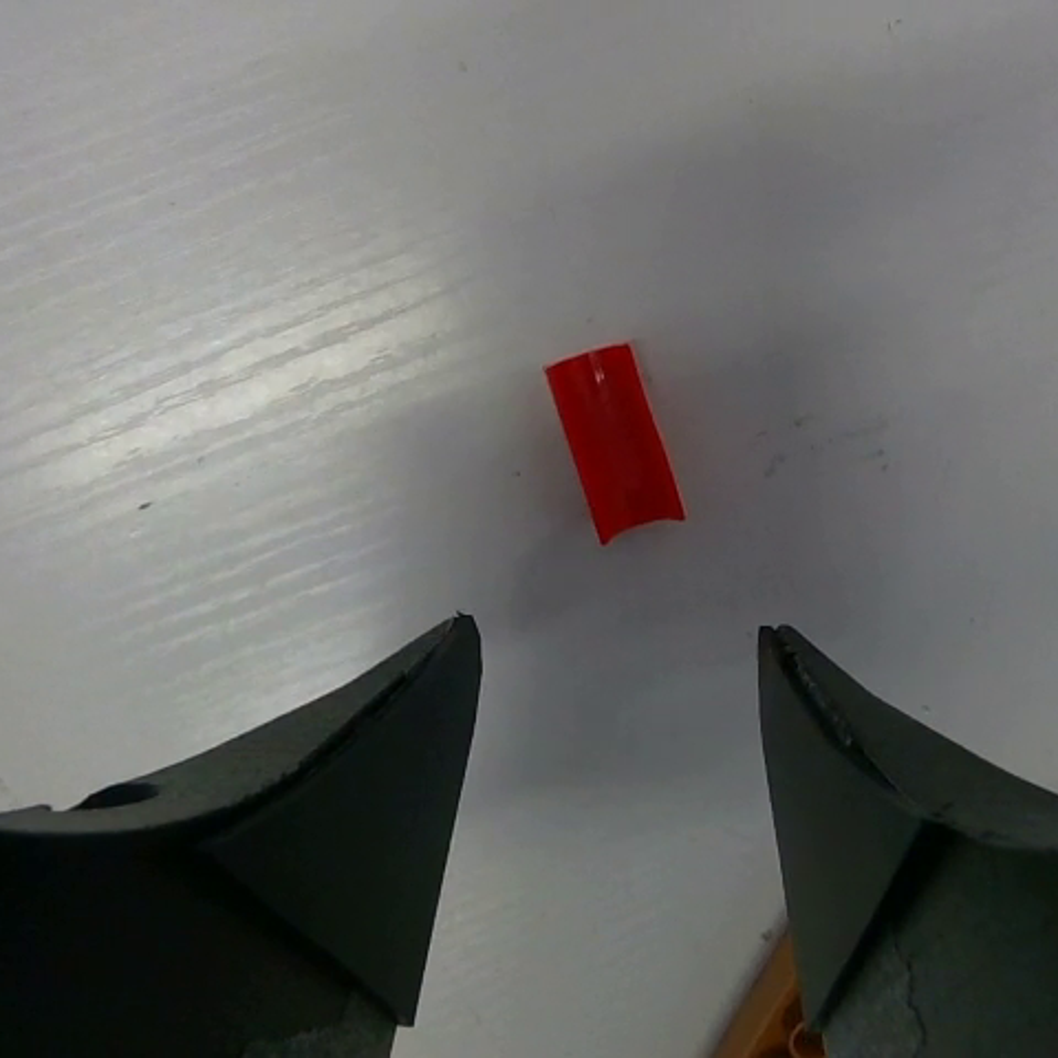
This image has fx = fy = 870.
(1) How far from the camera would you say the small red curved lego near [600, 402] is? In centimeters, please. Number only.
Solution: 15.6
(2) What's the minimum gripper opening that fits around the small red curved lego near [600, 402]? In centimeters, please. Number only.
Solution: 1.6
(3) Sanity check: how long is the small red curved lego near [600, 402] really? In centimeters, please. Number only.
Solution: 3.3
